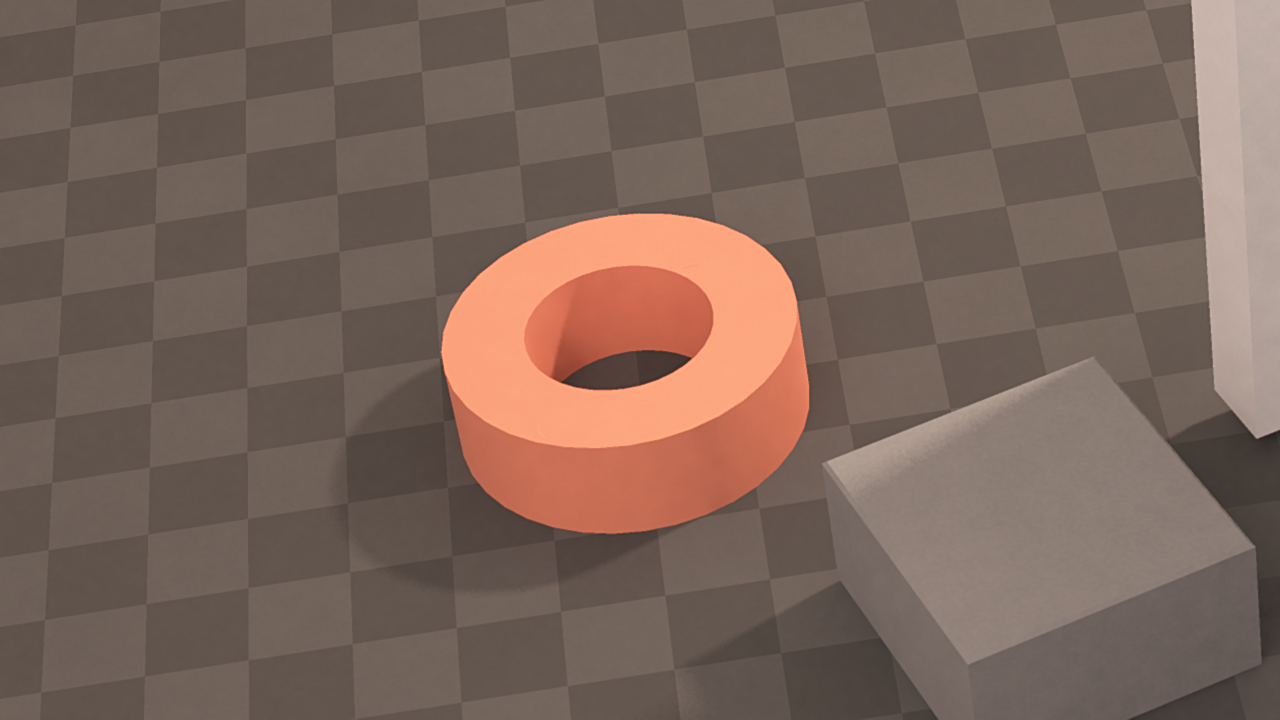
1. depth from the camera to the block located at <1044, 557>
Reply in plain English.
Somewhere near 600 mm.
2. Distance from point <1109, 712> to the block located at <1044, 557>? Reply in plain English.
Roughly 26 mm in a straight line.
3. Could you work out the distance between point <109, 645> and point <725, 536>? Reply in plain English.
Close to 102 mm.
